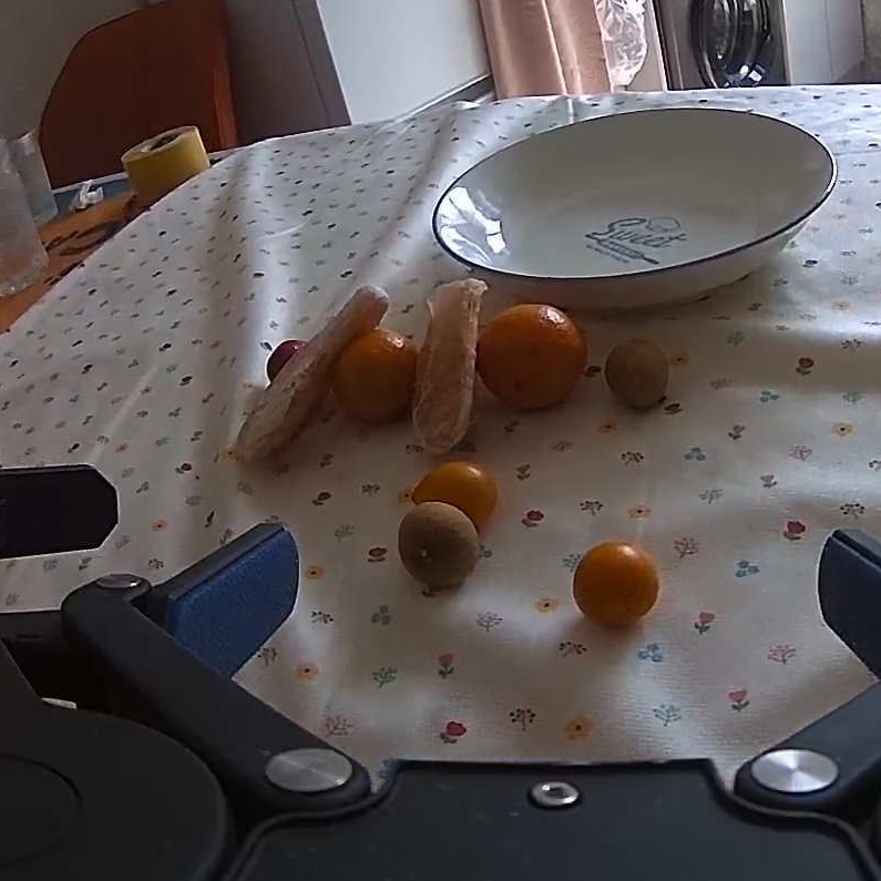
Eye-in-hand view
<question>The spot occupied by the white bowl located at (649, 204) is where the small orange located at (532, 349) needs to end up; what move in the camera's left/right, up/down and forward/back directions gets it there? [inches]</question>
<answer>right: 2.5, up: 3.1 and forward: 5.8</answer>
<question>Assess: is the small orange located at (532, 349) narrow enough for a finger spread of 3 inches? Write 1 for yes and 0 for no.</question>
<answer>1</answer>
